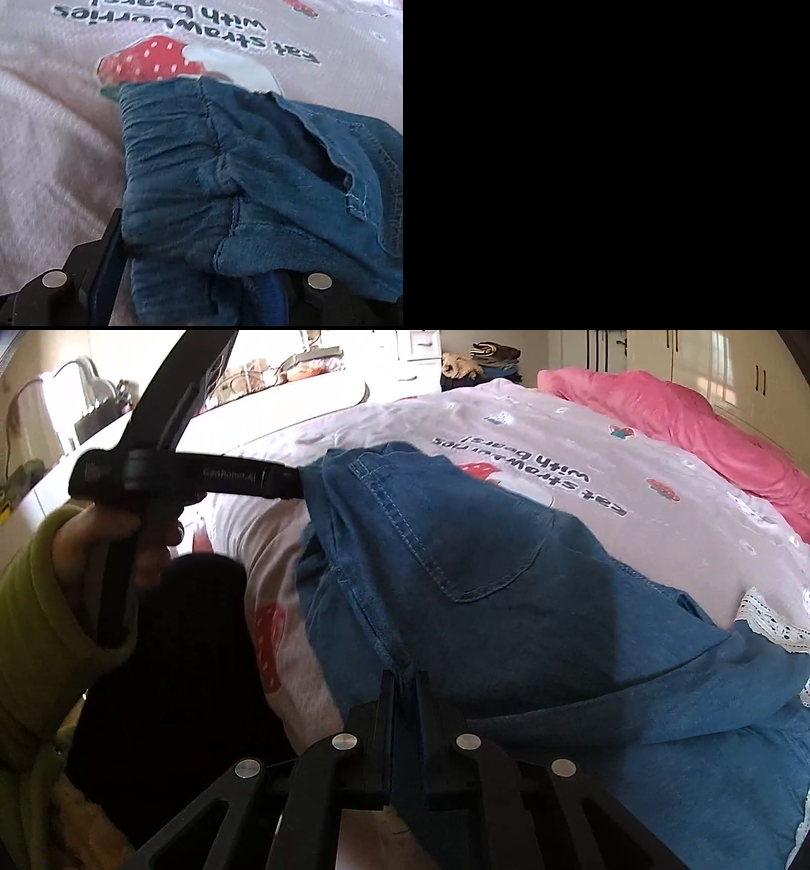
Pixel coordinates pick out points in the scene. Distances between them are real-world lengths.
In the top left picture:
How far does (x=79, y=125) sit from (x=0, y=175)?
0.054 meters

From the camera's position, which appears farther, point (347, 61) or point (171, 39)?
point (347, 61)

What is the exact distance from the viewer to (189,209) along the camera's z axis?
11.0 centimetres

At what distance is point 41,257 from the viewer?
137 mm

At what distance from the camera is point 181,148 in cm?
12.4

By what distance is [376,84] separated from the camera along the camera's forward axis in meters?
0.338

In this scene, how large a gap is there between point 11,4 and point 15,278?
25.5cm

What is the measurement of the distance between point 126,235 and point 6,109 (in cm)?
13.1

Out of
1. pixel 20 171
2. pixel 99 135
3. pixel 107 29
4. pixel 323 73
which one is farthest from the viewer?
pixel 323 73

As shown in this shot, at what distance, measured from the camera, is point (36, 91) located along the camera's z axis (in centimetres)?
18.6

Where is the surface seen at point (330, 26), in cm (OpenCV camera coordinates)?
(18.4, -18.9, 40.7)

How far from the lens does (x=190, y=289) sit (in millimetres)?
118

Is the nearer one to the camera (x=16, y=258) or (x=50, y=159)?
(x=16, y=258)

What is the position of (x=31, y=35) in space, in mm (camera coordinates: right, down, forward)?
(-141, -105, 231)

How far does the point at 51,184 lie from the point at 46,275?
3.54 inches

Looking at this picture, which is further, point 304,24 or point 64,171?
point 304,24

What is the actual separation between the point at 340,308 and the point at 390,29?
0.599 metres

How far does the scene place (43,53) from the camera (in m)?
0.222

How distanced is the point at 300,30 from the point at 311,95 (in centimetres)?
13.3

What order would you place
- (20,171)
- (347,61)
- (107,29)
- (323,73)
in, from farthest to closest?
1. (347,61)
2. (323,73)
3. (107,29)
4. (20,171)

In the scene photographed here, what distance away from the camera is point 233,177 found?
4.49 inches

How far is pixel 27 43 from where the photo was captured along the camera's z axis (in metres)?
0.224

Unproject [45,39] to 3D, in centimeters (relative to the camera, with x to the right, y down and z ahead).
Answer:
(-12.8, -10.1, 23.4)
